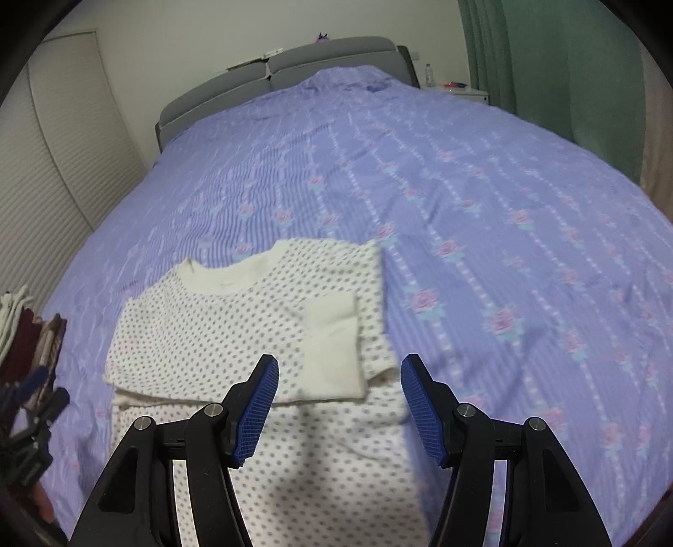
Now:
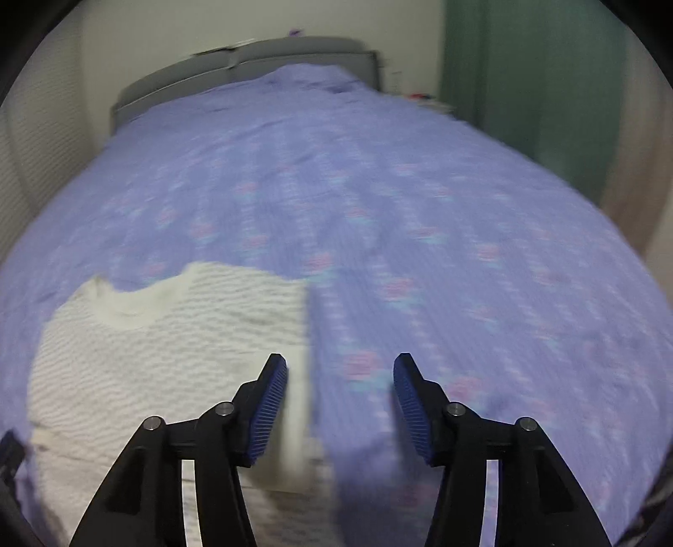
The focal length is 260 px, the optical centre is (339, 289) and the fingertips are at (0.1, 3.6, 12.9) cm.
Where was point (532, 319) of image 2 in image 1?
[562, 269]
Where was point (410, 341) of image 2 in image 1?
[461, 284]
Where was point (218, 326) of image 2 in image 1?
[310, 280]
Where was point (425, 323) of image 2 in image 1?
[471, 271]
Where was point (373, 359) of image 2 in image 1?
[434, 296]
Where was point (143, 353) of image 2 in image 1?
[241, 310]
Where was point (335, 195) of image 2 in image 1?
[393, 181]
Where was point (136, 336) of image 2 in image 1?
[234, 298]
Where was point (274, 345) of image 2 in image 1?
[357, 288]
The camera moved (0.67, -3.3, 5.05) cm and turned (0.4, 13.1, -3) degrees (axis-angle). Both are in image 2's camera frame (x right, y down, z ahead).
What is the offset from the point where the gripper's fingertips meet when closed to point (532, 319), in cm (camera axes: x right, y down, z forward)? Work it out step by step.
In image 1: (562, 269)
Lens distortion: too large to triangulate
Depth ≈ 16.9 cm
Right of the camera ≈ 15.8 cm
Down from the camera ≈ 2.4 cm
From the fingertips = (right, down, depth) - fingertips = (15.8, 2.4, 16.9) - (0.1, 3.6, 12.9) = (15.7, -1.2, 4.0) cm
Between the fingers? no
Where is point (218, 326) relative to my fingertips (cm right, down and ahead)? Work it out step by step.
In image 1: (310, 280)
Lens distortion: too large to triangulate
Depth ≈ 15.9 cm
Right of the camera ≈ -8.1 cm
Down from the camera ≈ 2.5 cm
From the fingertips = (right, down, depth) - fingertips = (-8.1, 2.5, 15.9) - (0.1, 3.6, 12.9) = (-8.2, -1.1, 3.0) cm
Between the fingers? no
